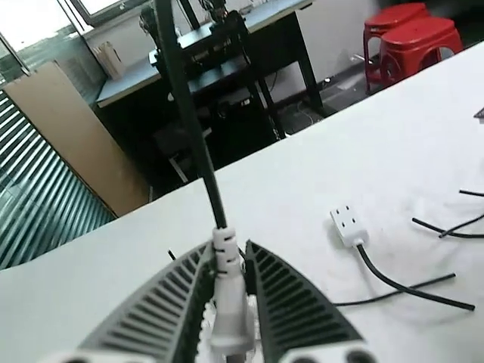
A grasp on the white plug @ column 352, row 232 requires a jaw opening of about 1in.
